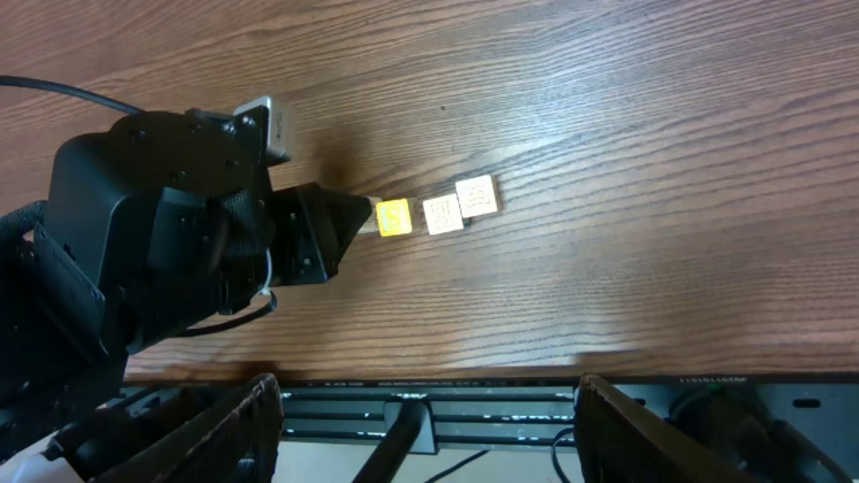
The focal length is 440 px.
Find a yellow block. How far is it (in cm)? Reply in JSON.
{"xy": [392, 209], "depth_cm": 38.0}
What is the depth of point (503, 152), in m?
0.373
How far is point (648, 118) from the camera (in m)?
0.336
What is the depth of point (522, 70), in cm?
36.1
